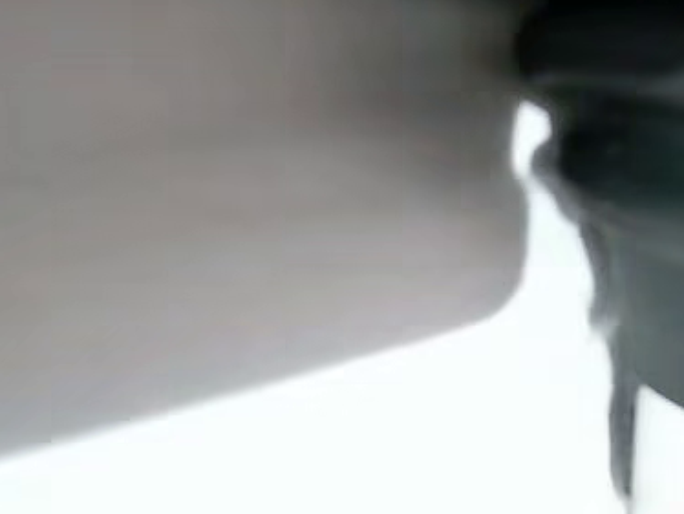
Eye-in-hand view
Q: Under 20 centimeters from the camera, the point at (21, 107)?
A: yep
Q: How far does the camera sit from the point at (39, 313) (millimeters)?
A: 111 millimeters
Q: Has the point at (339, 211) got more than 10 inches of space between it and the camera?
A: nope
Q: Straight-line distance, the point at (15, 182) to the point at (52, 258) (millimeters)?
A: 14 millimeters
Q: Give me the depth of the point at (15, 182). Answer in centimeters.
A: 10.2 centimeters
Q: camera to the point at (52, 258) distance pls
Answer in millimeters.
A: 108 millimeters
